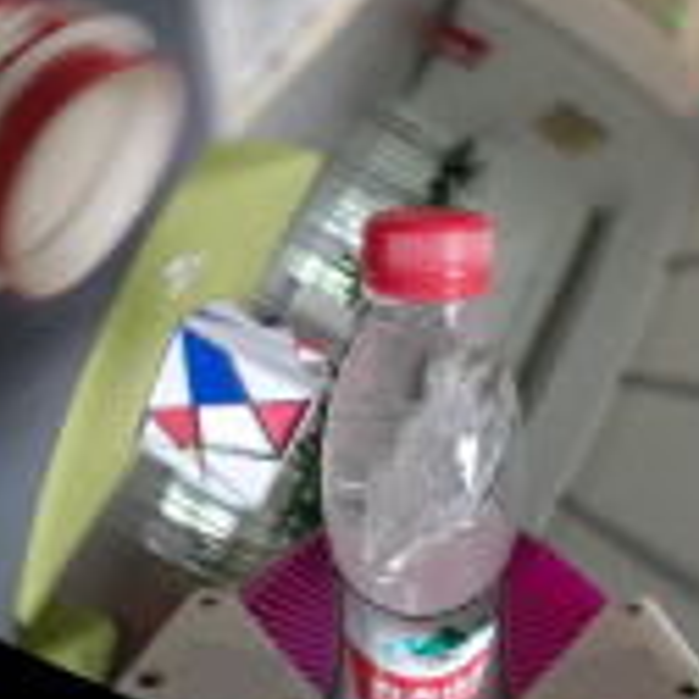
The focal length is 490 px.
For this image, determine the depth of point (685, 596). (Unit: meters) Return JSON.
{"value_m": 2.075}
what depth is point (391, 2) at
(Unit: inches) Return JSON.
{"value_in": 85.4}
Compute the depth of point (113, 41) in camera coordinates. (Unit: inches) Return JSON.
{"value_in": 3.9}
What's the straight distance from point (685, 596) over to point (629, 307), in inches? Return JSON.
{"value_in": 110.9}
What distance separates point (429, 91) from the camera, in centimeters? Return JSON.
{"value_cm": 541.1}
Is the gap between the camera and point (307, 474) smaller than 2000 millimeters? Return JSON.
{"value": false}
